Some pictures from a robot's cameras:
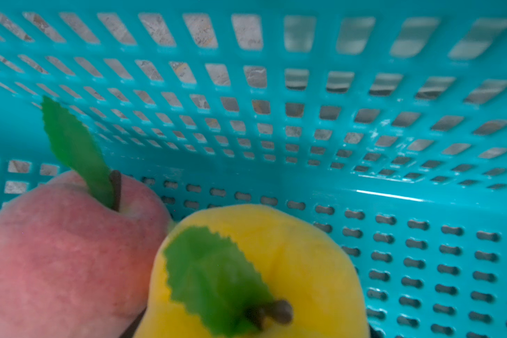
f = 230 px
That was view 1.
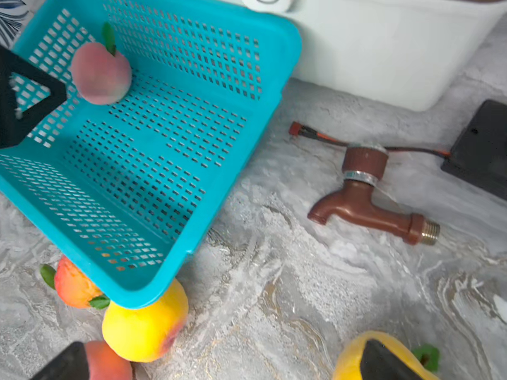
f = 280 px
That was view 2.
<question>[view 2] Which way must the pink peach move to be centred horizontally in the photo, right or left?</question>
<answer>Right</answer>
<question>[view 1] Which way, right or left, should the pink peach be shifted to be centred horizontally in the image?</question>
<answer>Right</answer>
